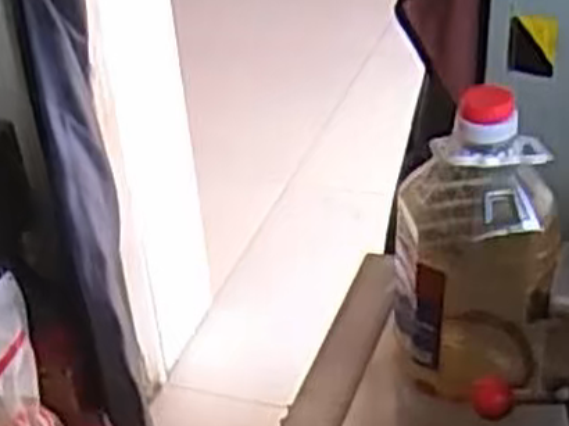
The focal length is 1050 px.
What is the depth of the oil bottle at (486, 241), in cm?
88.1
